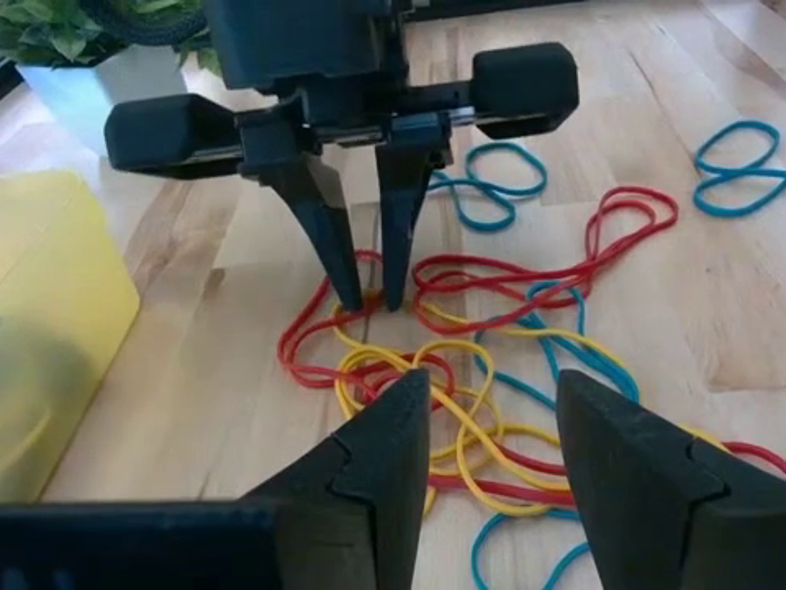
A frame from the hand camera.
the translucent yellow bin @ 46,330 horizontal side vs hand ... Left.
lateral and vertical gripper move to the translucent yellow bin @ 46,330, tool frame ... 16.1 cm left; 2.3 cm down.
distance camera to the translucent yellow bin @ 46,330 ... 19.8 cm.
